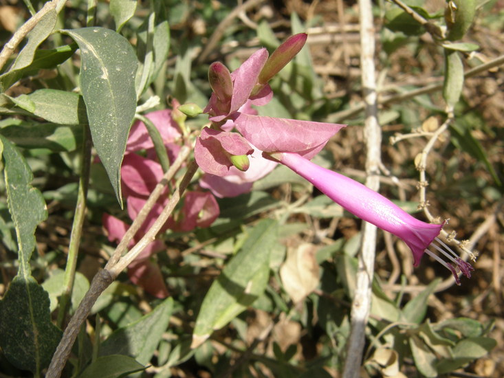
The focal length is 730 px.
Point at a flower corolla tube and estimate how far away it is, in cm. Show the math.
Location: (377, 212)
Endpoints: (270, 154), (472, 269)
Size in pixels = √((472 - 270)² + (269 - 154)²) = 232 px
Actual size ≈ 4.0 cm
Distance = focal length × actual size / size in pixels = 730 × 4.0 / 232 = 12.6 cm
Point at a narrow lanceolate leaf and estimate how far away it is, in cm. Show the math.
Location: (108, 93)
Endpoints: (101, 27), (120, 203)
Size in pixels = √((120 - 101)² + (203 - 27)²) = 177 px
Actual size ≈ 3.1 cm
Distance = focal length × actual size / size in pixels = 730 × 3.1 / 177 = 12.8 cm
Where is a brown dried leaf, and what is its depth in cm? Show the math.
Location: (300, 272)
Endpoints: (296, 302), (304, 244)
Size in pixels = √((304 - 296)² + (302 - 244)²) = 59 px
Actual size ≈ 1.5 cm
Distance = focal length × actual size / size in pixels = 730 × 1.5 / 59 = 18.6 cm
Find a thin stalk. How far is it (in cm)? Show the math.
Location: (75, 228)
Endpoints: (62, 327), (88, 126)
Size in pixels = √((88 - 62)² + (327 - 126)²) = 203 px
Actual size ≈ 4.2 cm
Distance = focal length × actual size / size in pixels = 730 × 4.2 / 203 = 15.1 cm
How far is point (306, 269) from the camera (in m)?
0.189
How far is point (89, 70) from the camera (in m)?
0.130
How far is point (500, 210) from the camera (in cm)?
25.0
